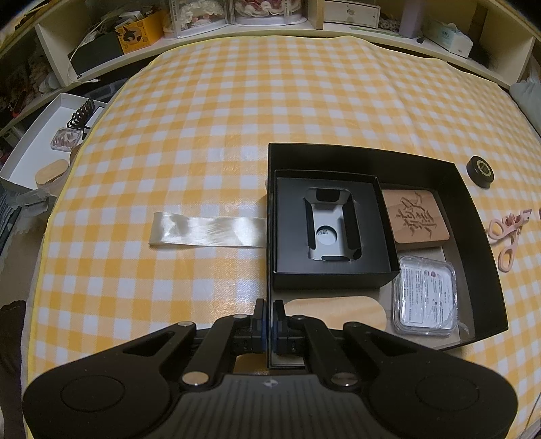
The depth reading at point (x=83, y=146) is 28.2 cm.
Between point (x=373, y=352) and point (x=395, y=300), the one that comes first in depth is point (x=373, y=352).
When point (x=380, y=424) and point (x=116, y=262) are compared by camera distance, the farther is point (x=116, y=262).
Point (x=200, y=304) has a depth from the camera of 20.6 cm.
